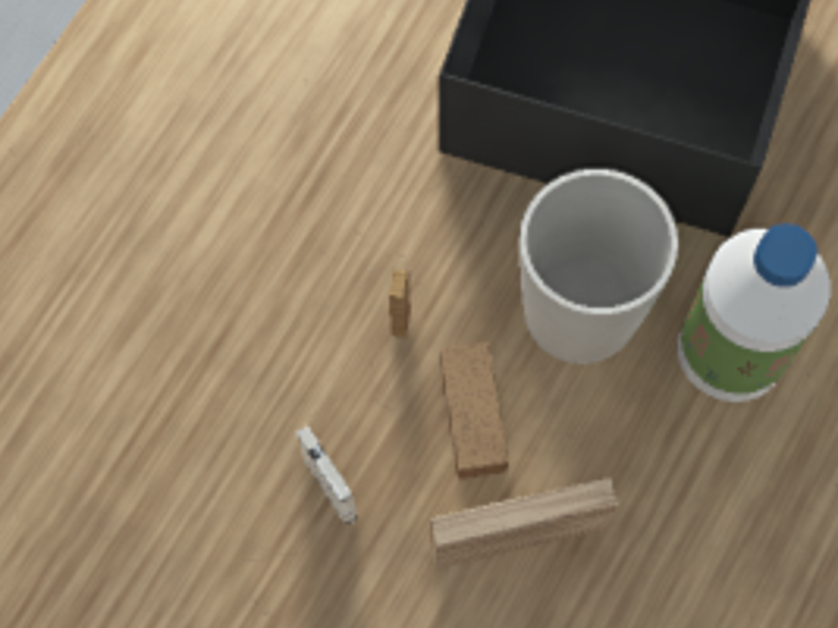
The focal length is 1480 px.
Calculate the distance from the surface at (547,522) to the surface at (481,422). About 8.4cm.
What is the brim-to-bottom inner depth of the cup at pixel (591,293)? About 9.8cm.
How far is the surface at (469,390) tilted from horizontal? About 0 degrees.
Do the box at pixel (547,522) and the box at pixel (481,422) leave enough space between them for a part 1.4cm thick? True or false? True.
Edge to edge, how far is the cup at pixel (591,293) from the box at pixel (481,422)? About 2.7cm.
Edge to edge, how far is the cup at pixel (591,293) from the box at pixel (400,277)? About 6.3cm.
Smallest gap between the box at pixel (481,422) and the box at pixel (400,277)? About 2.5cm.
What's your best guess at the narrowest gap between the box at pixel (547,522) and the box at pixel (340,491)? About 4.5cm.
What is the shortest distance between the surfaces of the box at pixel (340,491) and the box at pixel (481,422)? About 6.3cm.
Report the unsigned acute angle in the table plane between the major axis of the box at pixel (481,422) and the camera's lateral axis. About 82 degrees.
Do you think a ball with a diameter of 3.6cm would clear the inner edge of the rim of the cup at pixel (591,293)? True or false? True.
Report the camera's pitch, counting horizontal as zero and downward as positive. About 69 degrees.
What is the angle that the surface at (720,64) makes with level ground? About 0 degrees.
